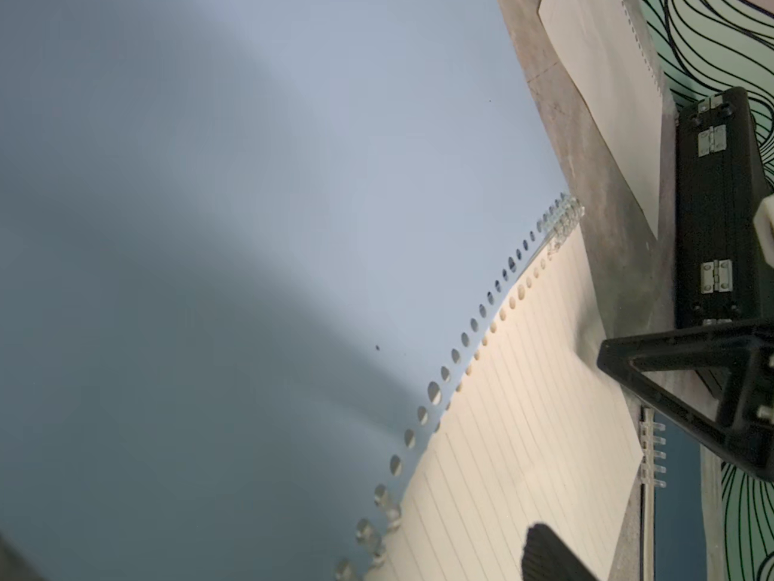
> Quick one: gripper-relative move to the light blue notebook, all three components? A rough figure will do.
left by 0.04 metres, up by 0.07 metres and forward by 0.03 metres
